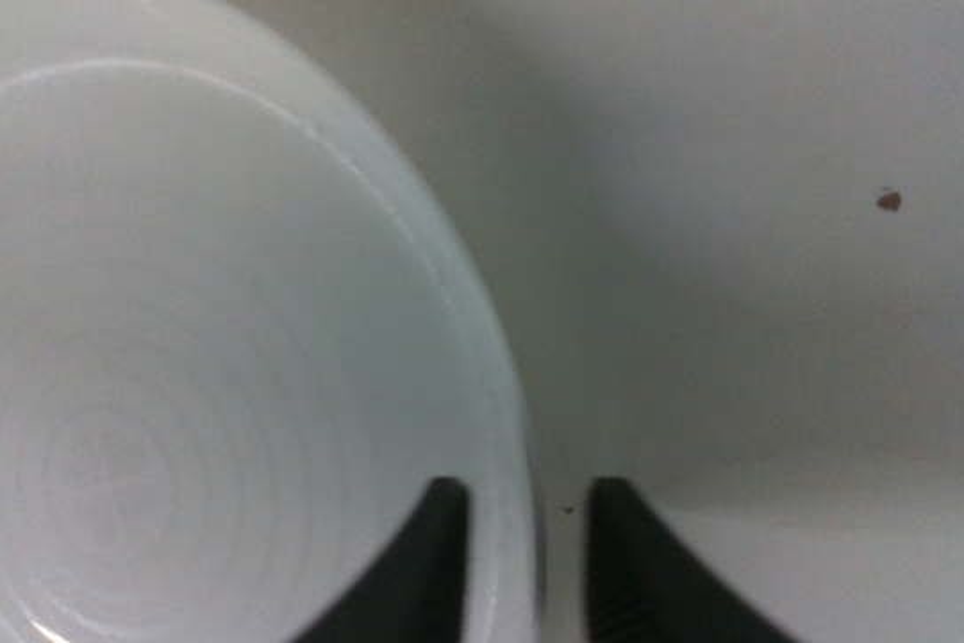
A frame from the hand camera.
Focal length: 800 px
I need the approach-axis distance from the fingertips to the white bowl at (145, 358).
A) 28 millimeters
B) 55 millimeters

A

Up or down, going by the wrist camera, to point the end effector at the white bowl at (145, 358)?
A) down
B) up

B

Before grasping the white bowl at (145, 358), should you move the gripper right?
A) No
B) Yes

A

